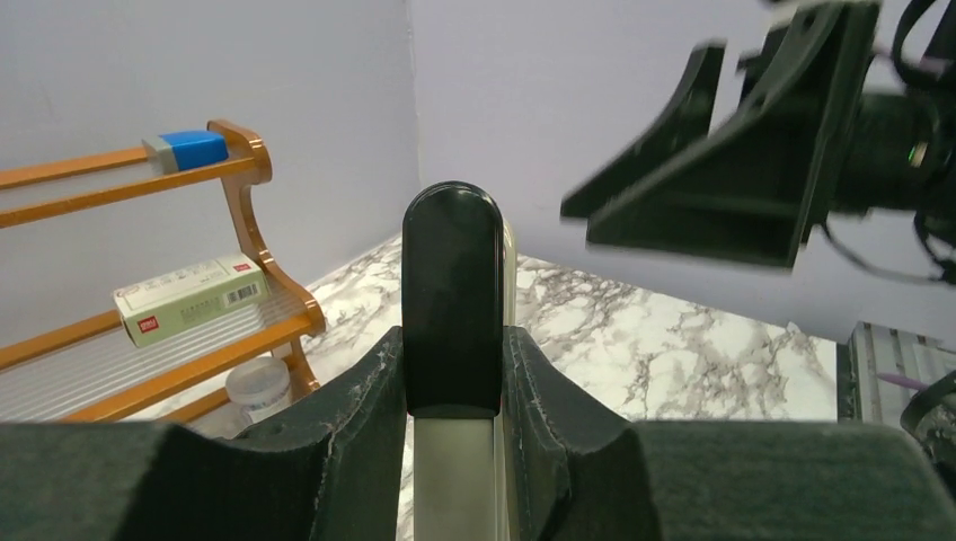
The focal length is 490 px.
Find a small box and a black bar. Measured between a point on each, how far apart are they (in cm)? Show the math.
Small box: pixel (170, 303), depth ~ 39.8 cm
Black bar: pixel (452, 225), depth ~ 12.8 cm
Difference across the image ~ 25.1 cm
Depth difference = 39.8 - 12.8 = 27.0 cm
Distance = sqrt(difference across the image**2 + depth difference**2) = sqrt(25.1**2 + 27.0**2) = 36.9 cm
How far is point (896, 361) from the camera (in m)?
0.61
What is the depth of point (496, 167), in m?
0.86
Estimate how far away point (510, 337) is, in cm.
13.0
